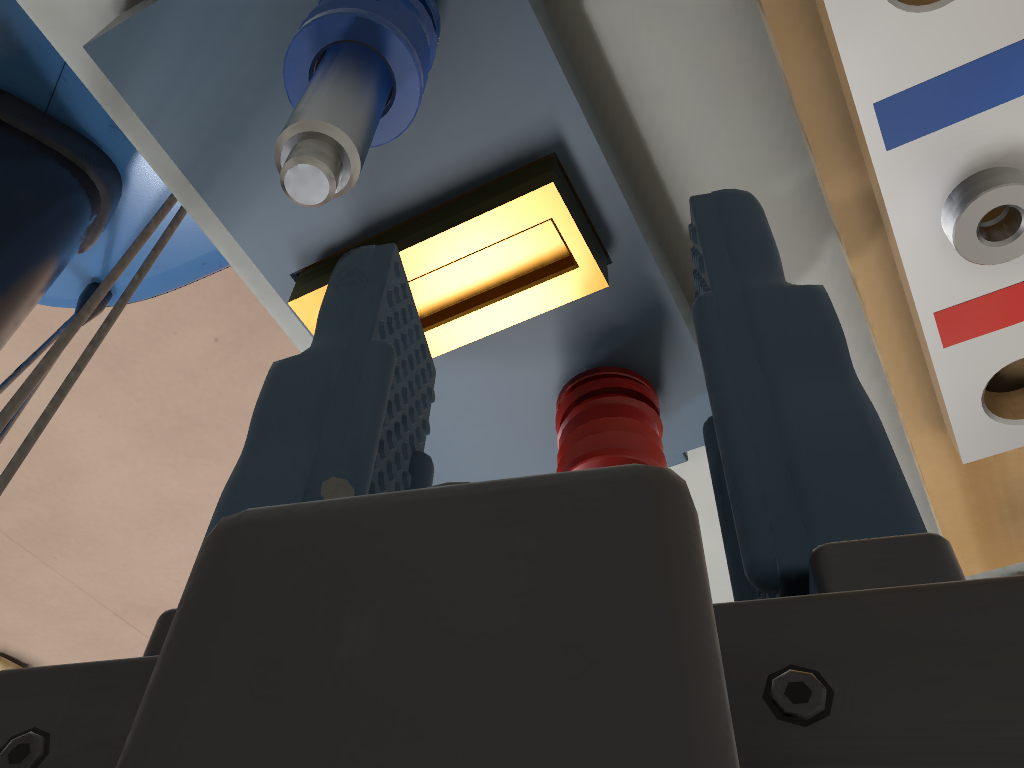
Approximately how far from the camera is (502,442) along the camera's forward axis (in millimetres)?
321

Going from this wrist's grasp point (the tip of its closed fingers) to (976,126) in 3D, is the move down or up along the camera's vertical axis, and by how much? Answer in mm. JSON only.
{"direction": "up", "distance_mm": 49}

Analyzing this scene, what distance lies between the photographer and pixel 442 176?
0.851 feet

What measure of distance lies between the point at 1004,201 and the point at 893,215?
0.03m

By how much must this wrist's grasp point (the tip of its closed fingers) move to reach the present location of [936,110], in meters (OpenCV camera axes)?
(0.099, -0.052, 0.074)

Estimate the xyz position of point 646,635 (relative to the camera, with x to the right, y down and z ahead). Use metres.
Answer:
(0.007, 0.013, 0.046)

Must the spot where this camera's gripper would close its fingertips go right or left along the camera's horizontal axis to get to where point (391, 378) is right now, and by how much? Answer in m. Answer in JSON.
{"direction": "left", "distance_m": 0.024}

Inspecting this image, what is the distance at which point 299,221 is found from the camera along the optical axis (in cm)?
27.0

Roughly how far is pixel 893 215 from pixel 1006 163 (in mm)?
29

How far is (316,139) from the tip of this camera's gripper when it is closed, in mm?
52

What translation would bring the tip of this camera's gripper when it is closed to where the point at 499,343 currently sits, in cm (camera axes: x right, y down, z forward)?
(-1.1, 0.3, 13.7)

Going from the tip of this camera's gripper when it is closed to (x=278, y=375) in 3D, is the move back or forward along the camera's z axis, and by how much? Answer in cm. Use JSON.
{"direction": "back", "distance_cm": 3.0}

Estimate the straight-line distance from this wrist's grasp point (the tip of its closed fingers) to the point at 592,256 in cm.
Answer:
10.3

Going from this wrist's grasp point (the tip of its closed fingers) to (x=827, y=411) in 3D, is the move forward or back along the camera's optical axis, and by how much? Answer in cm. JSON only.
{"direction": "back", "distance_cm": 5.6}

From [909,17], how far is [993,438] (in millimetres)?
145

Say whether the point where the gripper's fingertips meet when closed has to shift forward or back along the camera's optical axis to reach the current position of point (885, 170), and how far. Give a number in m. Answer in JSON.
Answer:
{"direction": "forward", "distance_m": 0.085}

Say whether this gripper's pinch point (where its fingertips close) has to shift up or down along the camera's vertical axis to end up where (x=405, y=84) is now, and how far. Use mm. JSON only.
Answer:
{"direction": "up", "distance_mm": 49}

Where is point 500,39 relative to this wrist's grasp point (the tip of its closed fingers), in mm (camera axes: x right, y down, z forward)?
(-10, -71, 78)

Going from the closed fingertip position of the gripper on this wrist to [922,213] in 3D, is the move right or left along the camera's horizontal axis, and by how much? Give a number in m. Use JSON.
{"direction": "right", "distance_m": 0.103}

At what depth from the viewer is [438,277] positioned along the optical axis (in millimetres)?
272
